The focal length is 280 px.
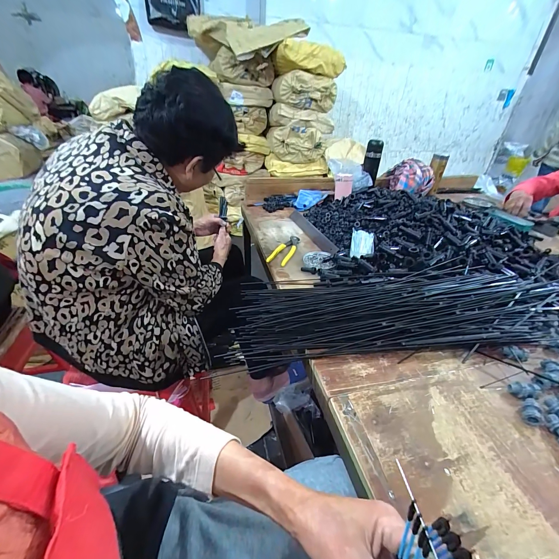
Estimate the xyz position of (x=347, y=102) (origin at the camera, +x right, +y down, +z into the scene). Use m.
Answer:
(0.543, -1.420, 2.262)

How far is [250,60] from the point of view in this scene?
1735 mm

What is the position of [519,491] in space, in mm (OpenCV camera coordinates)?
(276, 245, 325)

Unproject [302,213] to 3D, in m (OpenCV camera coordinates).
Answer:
(0.082, -0.234, 0.992)

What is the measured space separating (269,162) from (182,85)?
159.4 cm

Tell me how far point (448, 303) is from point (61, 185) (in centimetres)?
74.5

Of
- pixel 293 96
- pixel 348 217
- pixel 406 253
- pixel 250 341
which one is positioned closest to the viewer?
pixel 250 341

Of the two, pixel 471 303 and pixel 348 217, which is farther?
pixel 348 217

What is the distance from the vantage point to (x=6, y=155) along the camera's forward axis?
2050 millimetres

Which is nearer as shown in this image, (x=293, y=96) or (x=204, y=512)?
(x=204, y=512)

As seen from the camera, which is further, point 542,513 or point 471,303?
point 471,303

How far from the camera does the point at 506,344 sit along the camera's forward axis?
491mm

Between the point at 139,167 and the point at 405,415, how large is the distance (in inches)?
24.58

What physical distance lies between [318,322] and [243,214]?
2.070ft

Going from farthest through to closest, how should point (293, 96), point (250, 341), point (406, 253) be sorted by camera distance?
point (293, 96) → point (406, 253) → point (250, 341)

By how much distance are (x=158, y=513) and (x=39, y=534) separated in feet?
0.805

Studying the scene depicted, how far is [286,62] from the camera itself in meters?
1.777

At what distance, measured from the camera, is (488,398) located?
16.81 inches

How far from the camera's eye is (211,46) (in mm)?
2001

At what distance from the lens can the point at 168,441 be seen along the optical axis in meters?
0.315

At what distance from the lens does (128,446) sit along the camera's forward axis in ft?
1.066

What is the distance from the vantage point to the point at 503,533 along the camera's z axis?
0.292 metres

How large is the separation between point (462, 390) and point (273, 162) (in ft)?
6.302
